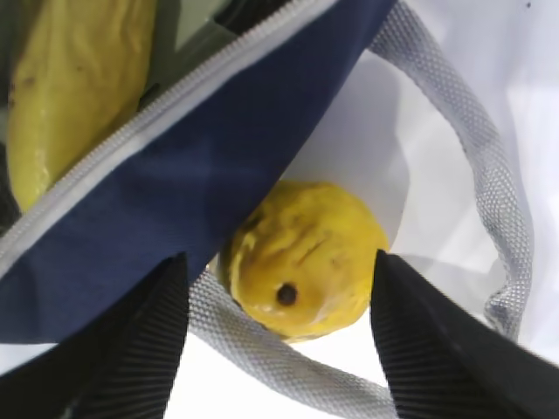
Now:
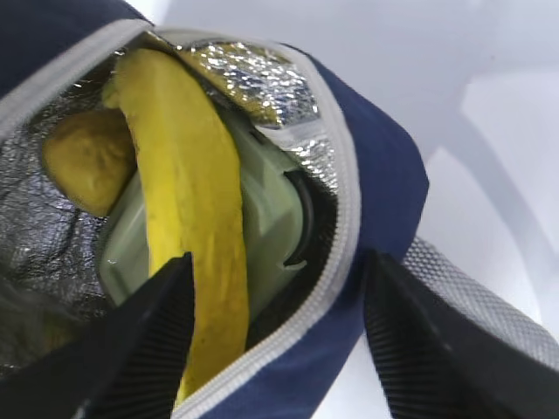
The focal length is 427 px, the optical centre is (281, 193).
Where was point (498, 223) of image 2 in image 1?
[438, 32]
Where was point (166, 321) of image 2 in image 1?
on the gripper
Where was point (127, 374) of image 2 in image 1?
on the gripper
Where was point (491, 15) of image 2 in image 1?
out of view
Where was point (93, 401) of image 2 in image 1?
on the gripper
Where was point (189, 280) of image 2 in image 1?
on the gripper
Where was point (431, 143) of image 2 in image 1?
out of view
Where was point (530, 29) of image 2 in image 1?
out of view
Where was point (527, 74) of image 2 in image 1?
out of view
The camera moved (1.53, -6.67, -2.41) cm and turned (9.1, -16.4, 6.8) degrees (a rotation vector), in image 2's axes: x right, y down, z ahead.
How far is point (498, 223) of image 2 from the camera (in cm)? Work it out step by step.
Match in image 1: (438, 32)
Lens distortion: small
With the camera's turn undone = (438, 32) rotated by (-9.1, 16.4, -6.8) degrees = (564, 61)
Disparity in y = 61 − 223 = -162 px
Pixels from centre = 61 − 193 = -132 px
Depth = (focal length × move down − pixels from centre × move ahead) / disparity = (427 × (-6.67) − (-132) × (-2.41)) / (-162) = (-2848.09 − 318.12) / (-162) = -3166.21 / (-162) = 19.5 cm
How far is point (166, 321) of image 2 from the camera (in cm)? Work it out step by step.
Match in image 1: it moves with the camera, so can't triangulate
Estimated depth ≈ 9.5 cm
